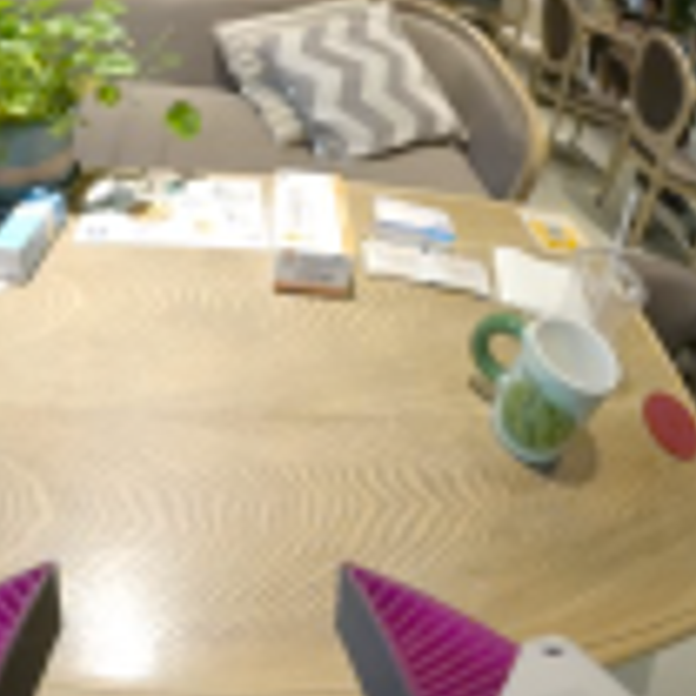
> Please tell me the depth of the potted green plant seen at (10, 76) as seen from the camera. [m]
0.462 metres.
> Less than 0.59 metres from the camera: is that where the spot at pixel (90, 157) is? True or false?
False.
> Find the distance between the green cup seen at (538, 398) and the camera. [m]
0.445 metres.
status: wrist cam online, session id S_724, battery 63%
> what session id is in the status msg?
The session id is S_724.
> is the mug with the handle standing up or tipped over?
Standing upright
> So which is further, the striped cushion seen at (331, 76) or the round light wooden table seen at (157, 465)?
The striped cushion.
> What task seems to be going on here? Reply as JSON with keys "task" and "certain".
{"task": "possibly approaching the mug on the table to pick it up", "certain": false}
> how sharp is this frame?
Blurry, low resolution
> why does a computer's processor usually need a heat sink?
It draws heat away from the processor so it doesn't overheat and slow down or shut off.
